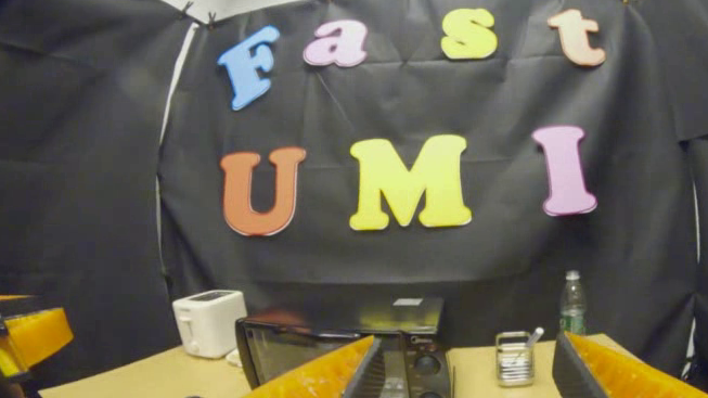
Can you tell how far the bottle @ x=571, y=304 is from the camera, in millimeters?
617 millimeters

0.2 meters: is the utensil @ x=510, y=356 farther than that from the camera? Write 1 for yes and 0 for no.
1

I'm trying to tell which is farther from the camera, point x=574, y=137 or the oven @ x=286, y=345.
point x=574, y=137

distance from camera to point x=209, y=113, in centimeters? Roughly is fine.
122 centimeters

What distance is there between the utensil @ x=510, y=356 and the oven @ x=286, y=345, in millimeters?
415 millimeters

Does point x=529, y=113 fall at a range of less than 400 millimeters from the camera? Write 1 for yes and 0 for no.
0

